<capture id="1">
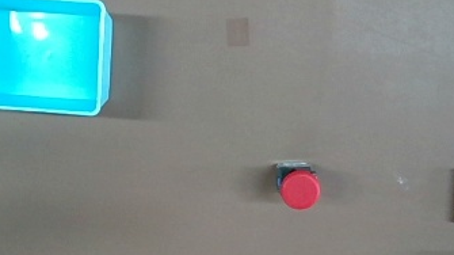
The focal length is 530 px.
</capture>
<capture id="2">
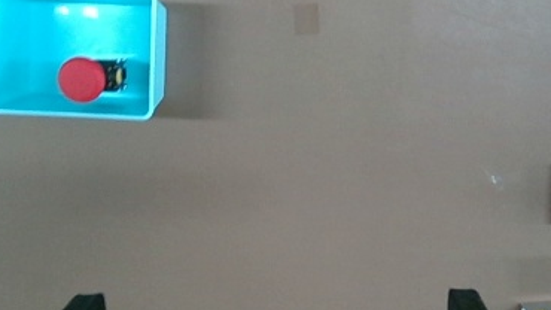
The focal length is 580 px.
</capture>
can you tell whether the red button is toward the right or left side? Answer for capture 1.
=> right
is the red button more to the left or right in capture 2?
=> left
